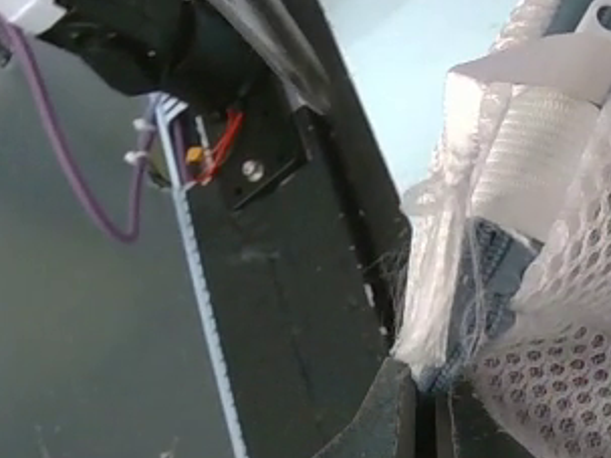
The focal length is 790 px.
In this photo, of point 454,239 and point 69,376, the more distant one is point 69,376.
From the viewpoint of this photo, point 13,5 is 460 millimetres away.
Measured from the camera, point 140,23 is 484 millimetres away.
Between point 283,301 and point 452,241, the object deeper in the scene is point 283,301.
Point 523,368 has a depth from the camera of 133 millimetres.
